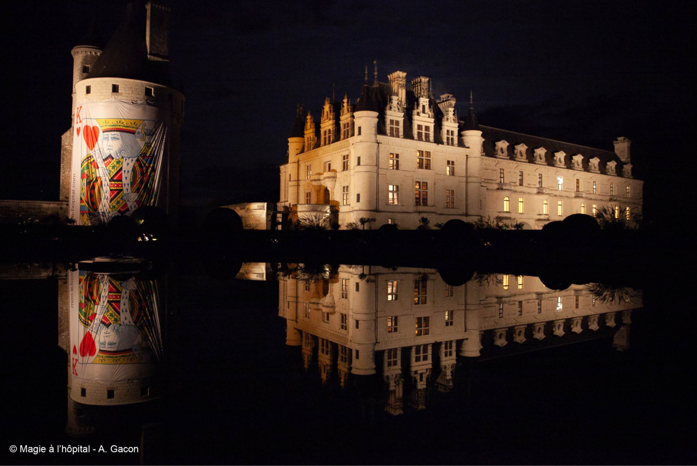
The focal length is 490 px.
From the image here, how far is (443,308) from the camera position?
8.02 meters

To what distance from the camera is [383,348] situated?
5.31 metres

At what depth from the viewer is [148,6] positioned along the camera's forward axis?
36.5m

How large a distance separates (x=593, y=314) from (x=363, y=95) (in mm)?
30282

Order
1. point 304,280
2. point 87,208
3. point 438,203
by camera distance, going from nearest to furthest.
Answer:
point 304,280
point 87,208
point 438,203

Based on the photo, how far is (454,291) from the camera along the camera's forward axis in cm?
1012

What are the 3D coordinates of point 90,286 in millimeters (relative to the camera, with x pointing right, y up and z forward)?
(-4984, -1043, 9406)

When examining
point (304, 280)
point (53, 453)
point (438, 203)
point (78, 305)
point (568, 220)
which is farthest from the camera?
point (438, 203)

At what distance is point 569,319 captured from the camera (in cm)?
697

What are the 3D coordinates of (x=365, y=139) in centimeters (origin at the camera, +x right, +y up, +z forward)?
(121, 670, 3472)

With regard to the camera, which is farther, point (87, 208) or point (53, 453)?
point (87, 208)

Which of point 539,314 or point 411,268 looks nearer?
point 539,314

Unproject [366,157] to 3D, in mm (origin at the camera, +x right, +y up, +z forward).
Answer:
(1255, 5381, 34719)

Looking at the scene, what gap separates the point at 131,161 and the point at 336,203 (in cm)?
1447

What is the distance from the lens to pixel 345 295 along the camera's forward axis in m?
9.76

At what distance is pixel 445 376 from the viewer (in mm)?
4285

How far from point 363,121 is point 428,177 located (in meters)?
7.07

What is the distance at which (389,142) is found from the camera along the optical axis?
3597cm

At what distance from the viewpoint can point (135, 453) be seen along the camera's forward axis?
9.37 feet

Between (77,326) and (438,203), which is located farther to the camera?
(438,203)

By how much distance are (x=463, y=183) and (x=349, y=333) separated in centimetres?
3544

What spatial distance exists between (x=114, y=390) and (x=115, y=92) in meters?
32.8

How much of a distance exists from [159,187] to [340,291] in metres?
25.6
